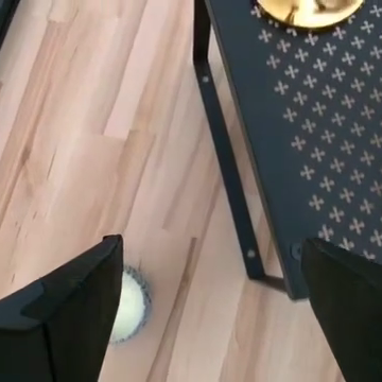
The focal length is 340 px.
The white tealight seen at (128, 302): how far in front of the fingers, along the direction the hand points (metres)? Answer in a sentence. The forward distance from the fingertips along the approach axis to the white tealight seen at (128, 302) is 0.126 m.
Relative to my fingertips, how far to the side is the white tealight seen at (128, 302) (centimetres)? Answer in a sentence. The left/right displacement of the white tealight seen at (128, 302) relative to the tool tip is 5.4 cm to the left.
